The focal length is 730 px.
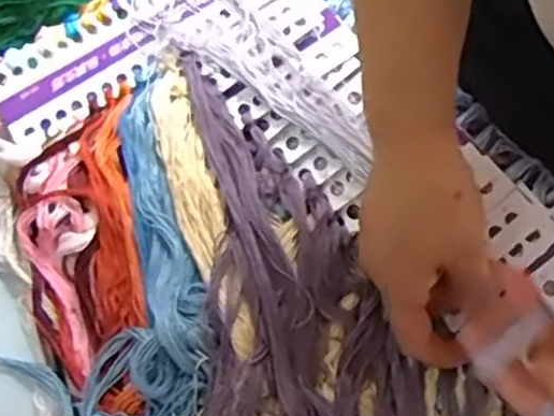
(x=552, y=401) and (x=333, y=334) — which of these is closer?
(x=552, y=401)

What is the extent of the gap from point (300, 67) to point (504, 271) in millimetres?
205

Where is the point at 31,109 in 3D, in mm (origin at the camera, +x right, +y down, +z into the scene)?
(-191, -77, 575)

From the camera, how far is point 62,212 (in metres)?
0.529

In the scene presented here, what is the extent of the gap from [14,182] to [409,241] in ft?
1.051

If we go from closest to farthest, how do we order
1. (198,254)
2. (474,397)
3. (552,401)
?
(552,401), (474,397), (198,254)

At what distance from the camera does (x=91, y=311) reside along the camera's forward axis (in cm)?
51.4

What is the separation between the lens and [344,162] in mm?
501

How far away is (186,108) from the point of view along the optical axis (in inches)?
21.23

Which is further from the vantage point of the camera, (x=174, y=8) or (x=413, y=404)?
(x=174, y=8)

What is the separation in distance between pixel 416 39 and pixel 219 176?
7.24 inches

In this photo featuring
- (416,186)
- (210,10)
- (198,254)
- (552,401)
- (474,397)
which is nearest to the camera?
(552,401)

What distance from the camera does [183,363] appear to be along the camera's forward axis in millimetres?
460

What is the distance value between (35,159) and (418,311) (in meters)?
0.305

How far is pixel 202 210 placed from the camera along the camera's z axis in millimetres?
505

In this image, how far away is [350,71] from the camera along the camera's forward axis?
0.525m

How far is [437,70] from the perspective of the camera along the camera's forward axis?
0.380m

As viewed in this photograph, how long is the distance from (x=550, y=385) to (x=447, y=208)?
106 mm

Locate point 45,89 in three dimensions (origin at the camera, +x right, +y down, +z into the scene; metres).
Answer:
(-0.182, -0.093, 0.580)

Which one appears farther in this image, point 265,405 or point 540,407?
point 265,405

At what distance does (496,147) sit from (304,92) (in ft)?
0.456

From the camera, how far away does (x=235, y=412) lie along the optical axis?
0.449 meters

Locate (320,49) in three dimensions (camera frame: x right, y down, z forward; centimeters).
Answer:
(3.2, -11.6, 53.9)
